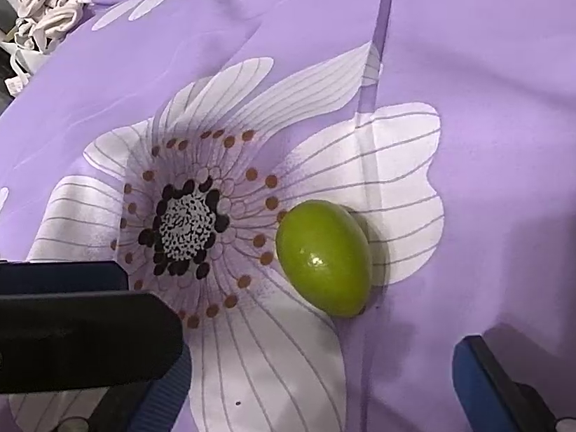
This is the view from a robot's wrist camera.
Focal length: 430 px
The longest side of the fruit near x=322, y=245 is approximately 0.046 meters.
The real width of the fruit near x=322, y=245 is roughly 0.032 meters.
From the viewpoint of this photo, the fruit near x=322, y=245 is 0.150 meters away.
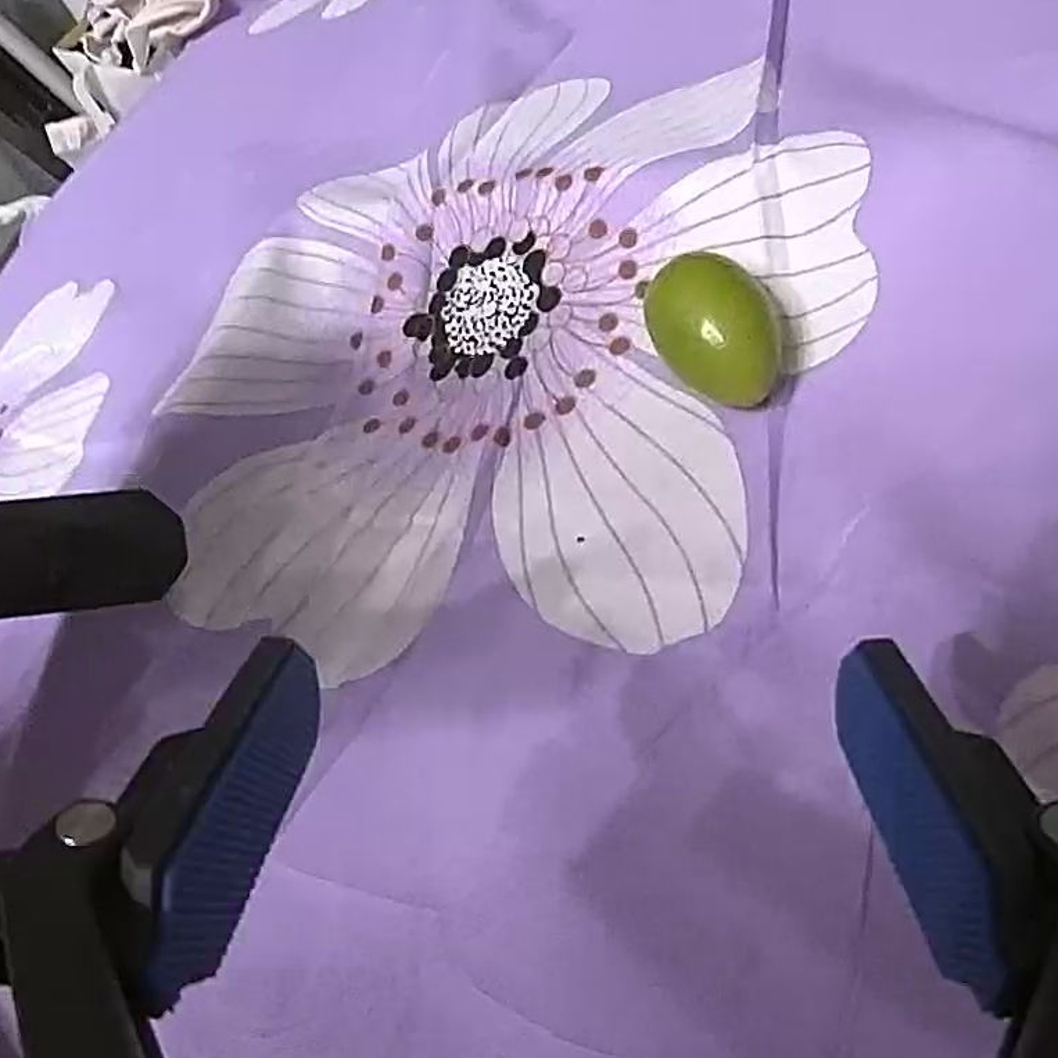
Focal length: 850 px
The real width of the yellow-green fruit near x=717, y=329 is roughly 0.043 meters.
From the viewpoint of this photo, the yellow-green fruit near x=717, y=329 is 0.212 meters away.
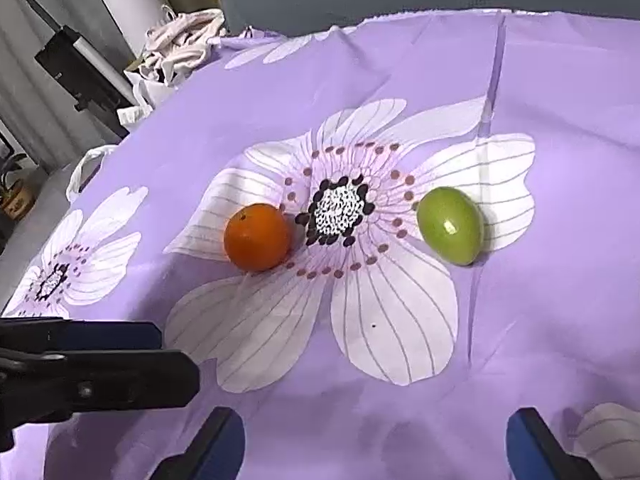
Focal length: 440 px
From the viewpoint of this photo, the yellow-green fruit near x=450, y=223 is 0.214 meters away.
